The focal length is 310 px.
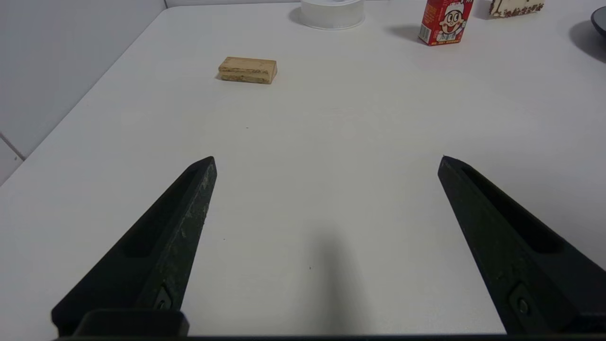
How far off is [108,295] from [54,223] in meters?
0.215

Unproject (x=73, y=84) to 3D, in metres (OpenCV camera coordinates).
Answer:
(-0.247, -0.091, 0.329)

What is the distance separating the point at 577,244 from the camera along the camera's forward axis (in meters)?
0.198

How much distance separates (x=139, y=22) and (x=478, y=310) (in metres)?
0.545

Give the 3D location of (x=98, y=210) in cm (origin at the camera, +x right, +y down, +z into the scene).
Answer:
(-15.4, 3.2, 23.1)

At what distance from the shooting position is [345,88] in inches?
13.31

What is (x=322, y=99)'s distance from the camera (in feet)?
1.064

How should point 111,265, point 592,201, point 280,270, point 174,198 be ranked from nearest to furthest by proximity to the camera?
point 111,265
point 174,198
point 280,270
point 592,201

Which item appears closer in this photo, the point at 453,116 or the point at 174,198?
the point at 174,198

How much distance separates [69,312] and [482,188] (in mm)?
114

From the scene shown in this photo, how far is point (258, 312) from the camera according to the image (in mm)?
176

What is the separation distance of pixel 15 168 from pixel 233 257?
0.222 m

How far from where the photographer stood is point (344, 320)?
17.1cm

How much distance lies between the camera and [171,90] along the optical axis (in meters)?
0.346

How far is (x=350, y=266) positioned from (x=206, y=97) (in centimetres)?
24.0

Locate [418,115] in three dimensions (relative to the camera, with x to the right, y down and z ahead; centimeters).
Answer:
(11.7, -5.2, 30.0)

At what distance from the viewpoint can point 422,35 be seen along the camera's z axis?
41.4 cm

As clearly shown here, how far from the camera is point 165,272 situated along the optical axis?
7.6 centimetres

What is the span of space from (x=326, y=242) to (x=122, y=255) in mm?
148

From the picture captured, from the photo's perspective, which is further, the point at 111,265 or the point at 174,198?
the point at 174,198

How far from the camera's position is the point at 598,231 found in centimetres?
20.4

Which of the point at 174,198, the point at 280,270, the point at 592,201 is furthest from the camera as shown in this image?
the point at 592,201

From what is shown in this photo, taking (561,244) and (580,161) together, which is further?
(580,161)
